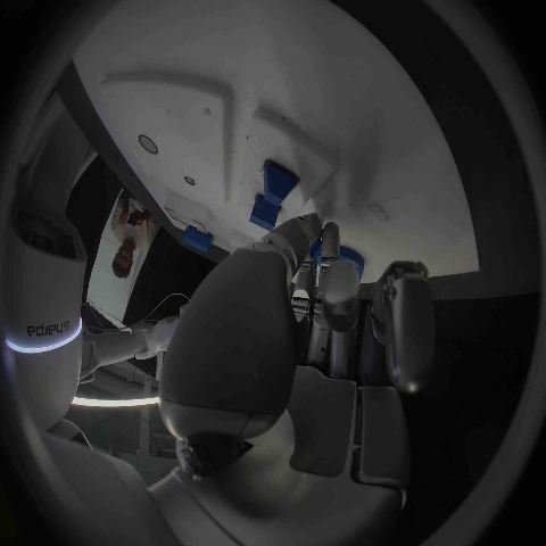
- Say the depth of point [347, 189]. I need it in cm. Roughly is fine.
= 8
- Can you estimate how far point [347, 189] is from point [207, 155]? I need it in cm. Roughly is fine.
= 10
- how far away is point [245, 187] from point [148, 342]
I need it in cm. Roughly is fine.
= 61
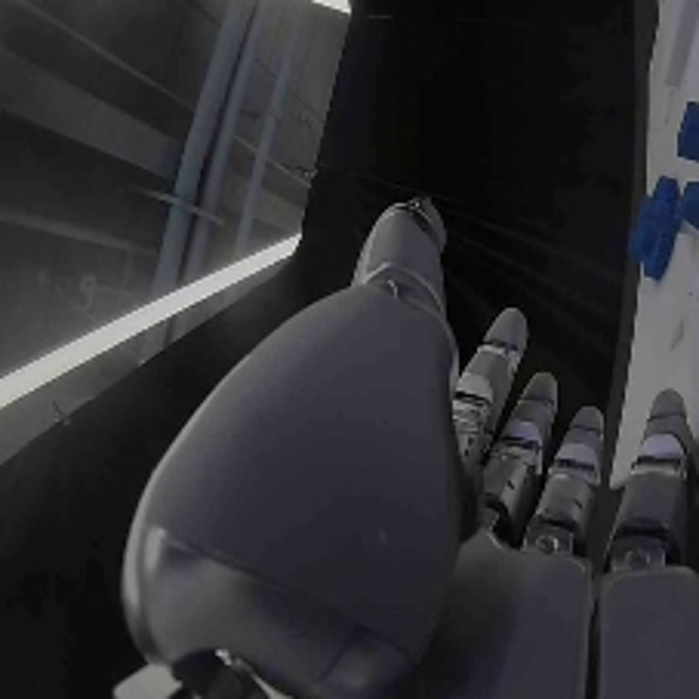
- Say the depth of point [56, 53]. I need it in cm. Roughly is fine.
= 160
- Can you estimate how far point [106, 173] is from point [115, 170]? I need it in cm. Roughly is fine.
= 6
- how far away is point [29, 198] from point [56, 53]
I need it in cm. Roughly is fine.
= 61
